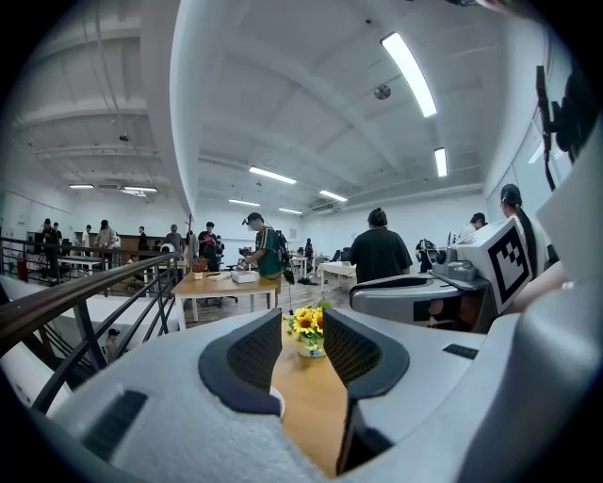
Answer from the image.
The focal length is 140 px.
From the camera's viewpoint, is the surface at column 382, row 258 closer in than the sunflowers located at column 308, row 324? no
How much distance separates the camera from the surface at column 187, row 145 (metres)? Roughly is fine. roughly 1.55 metres
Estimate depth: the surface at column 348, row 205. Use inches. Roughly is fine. roughly 200 inches
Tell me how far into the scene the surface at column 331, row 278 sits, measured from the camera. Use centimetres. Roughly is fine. roughly 444 centimetres
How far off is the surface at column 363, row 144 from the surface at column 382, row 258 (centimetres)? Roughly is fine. roughly 285 centimetres
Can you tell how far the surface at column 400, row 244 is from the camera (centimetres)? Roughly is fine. roughly 116 centimetres
